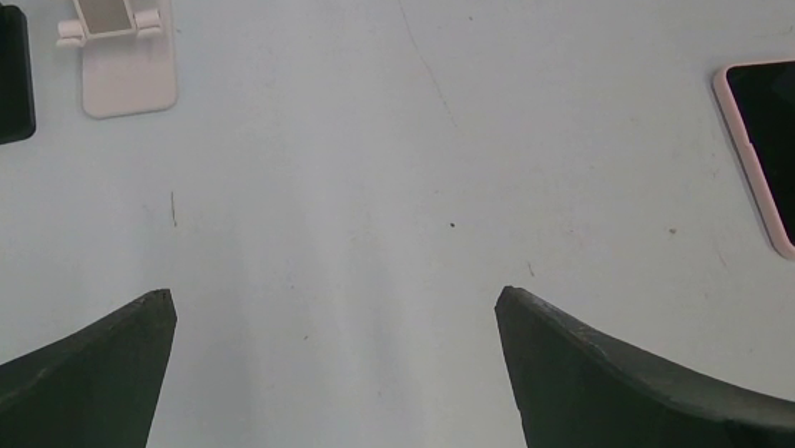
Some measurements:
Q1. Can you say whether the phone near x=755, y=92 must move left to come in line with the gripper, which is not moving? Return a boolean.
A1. True

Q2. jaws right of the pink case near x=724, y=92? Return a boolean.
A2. False

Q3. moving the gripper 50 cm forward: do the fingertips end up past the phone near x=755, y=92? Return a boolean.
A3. True

